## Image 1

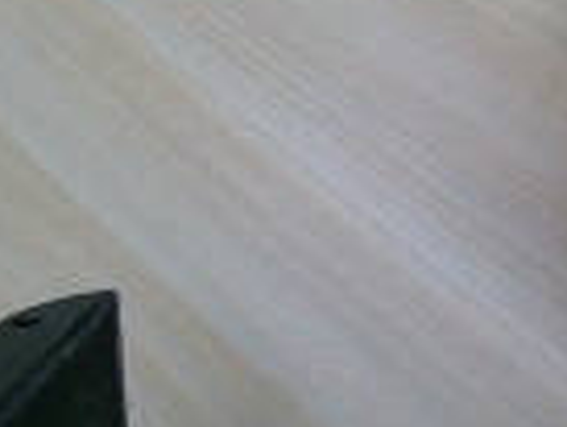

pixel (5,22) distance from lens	7.5 inches
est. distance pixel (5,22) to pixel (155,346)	3.2 inches
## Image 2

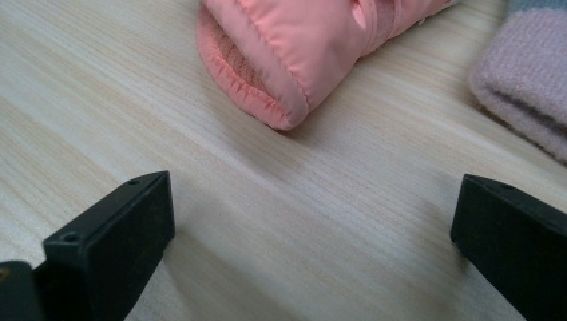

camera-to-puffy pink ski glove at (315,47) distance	3.4 inches
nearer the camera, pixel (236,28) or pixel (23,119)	Pixel (236,28)
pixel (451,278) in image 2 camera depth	3.5 inches
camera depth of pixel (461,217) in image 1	5.9 inches
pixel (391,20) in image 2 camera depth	4.2 inches
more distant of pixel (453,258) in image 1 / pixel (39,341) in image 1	Pixel (453,258) in image 1
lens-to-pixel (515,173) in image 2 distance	4.1 inches
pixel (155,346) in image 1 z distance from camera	5.7 inches
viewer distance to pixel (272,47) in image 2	3.3 inches
